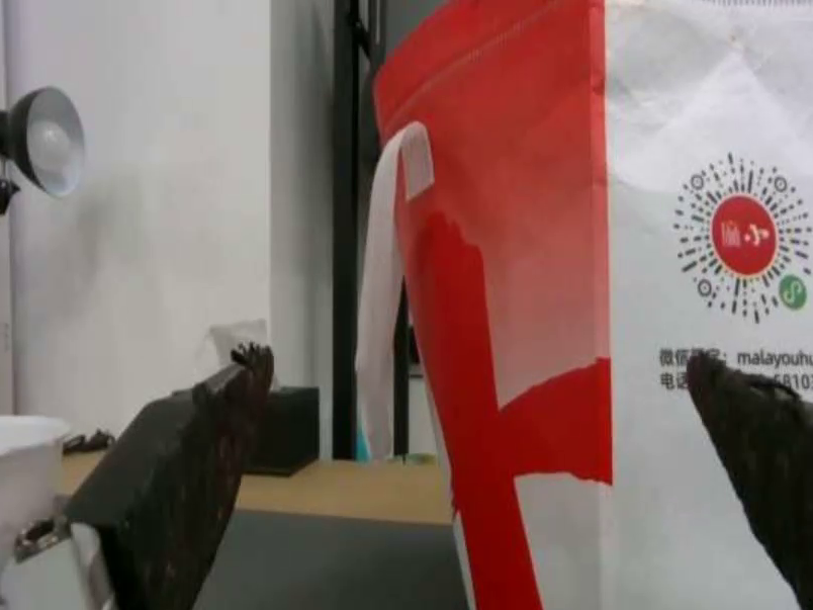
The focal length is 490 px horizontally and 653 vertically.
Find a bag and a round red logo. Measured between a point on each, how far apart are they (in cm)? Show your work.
Bag: at (635, 185), depth: about 17.8 cm
Round red logo: at (743, 226), depth: about 17.3 cm
Difference in the image plane: about 3.8 cm
Depth difference = 17.8 - 17.3 = 0.5 cm
Distance = sqrt(difference in the image plane^2 + depth difference^2) = sqrt(3.8^2 + 0.5^2) = 3.8 cm
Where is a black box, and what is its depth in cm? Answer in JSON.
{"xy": [288, 441], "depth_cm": 75.8}
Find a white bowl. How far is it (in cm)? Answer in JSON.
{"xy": [5, 458], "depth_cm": 40.2}
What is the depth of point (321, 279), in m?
1.08
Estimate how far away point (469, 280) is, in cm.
21.6
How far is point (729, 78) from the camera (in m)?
0.18
